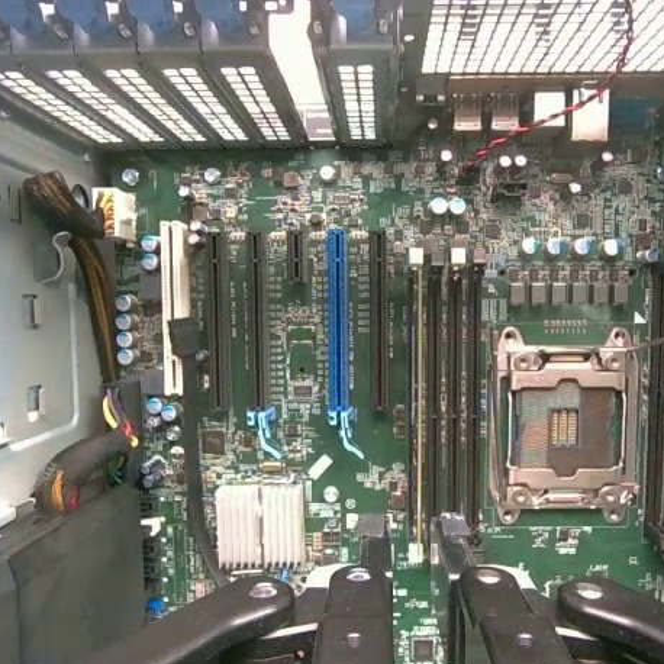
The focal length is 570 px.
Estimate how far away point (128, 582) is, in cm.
26.6
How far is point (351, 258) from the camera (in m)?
0.293
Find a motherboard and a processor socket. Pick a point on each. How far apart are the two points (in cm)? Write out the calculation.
Motherboard: pixel (428, 313), depth ≈ 29.2 cm
Processor socket: pixel (563, 412), depth ≈ 29.6 cm
Gap in the image plane ≈ 8.7 cm
Depth gap = 29.6 - 29.2 = 0.4 cm
Straight-line distance = √(gap in the image plane² + depth gap²) = √(8.7² + 0.4²) = 8.7 cm
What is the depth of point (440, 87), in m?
0.257
